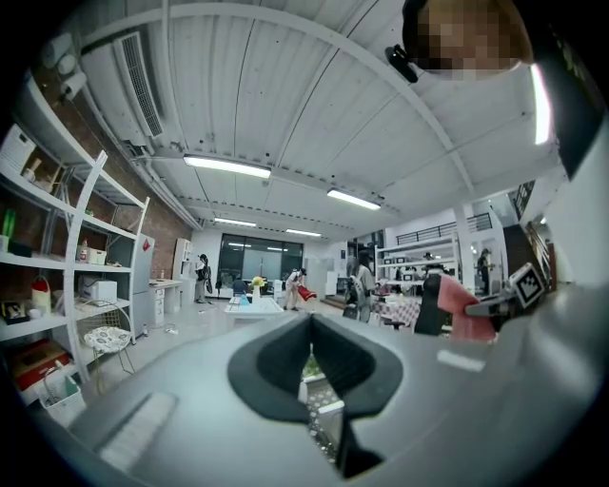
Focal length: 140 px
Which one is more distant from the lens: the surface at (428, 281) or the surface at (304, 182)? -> surface at (304, 182)
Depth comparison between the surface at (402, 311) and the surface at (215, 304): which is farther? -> surface at (215, 304)
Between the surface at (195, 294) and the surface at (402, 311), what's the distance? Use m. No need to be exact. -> 5.3
